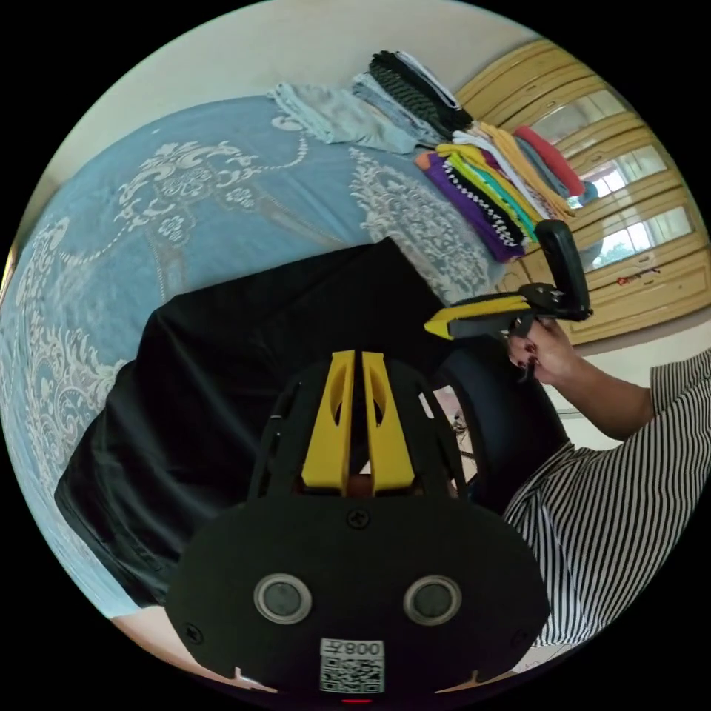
The camera sees the spot at (398, 526) at a depth of 45 millimetres.
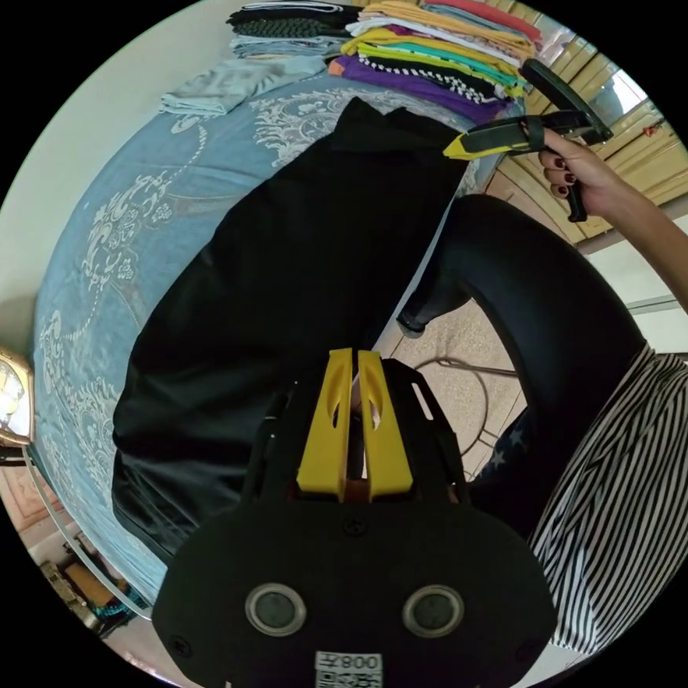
The camera sees the spot at (287, 510) at a depth of 47 millimetres.
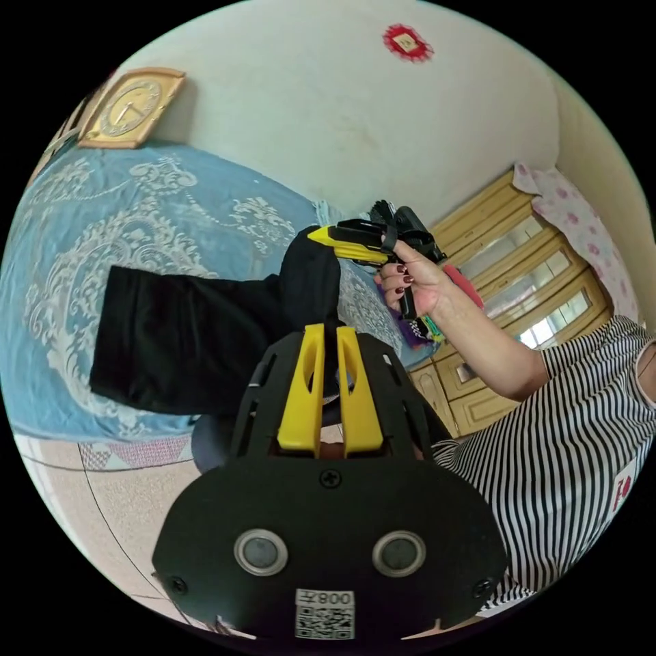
The camera sees the spot at (254, 263) at a depth of 518 millimetres.
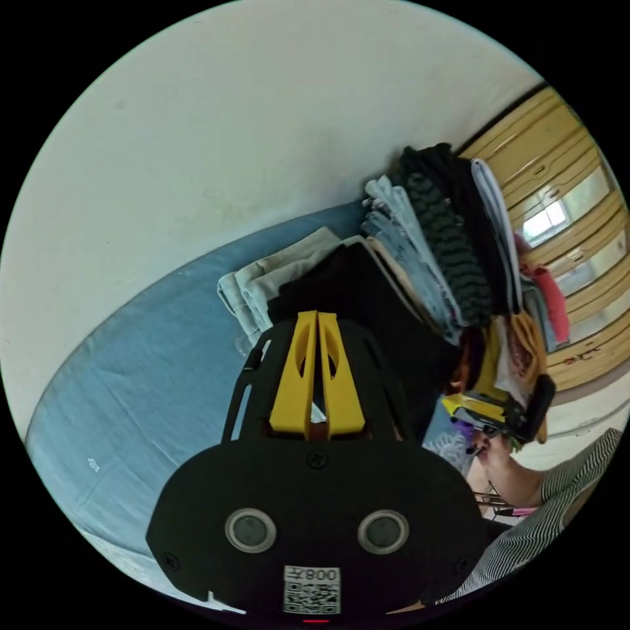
The camera sees the spot at (388, 191) at a depth of 376 millimetres.
